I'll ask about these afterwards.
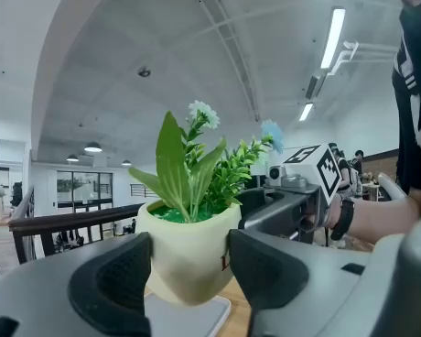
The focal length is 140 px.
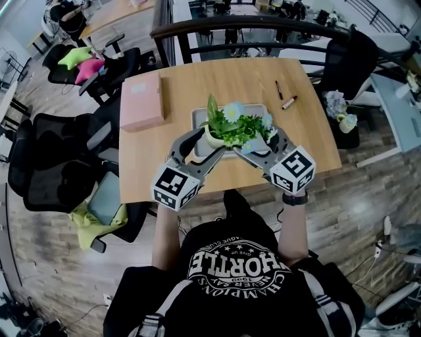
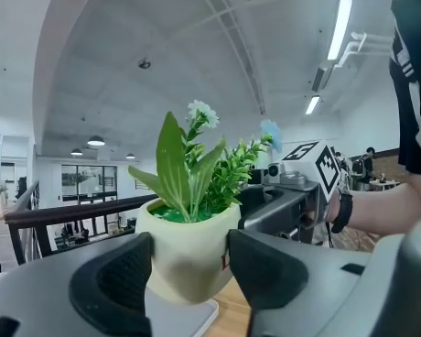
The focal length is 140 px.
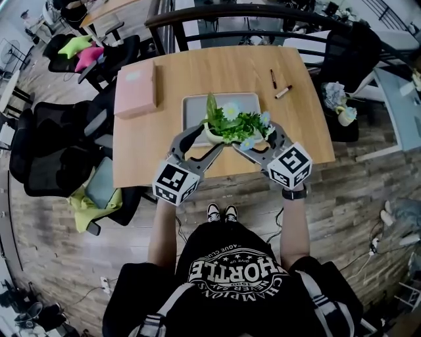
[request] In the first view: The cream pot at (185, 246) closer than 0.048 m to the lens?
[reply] no
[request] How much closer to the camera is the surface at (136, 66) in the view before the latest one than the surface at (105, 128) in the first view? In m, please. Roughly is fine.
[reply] 2.1 m
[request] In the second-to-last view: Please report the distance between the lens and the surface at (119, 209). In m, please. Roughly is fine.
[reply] 0.8 m
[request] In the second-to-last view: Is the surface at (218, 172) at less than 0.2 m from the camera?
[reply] yes
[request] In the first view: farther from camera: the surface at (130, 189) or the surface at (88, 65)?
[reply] the surface at (130, 189)
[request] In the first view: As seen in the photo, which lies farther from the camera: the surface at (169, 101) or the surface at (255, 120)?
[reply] the surface at (255, 120)
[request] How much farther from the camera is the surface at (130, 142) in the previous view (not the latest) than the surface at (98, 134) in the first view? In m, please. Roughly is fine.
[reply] 1.6 m
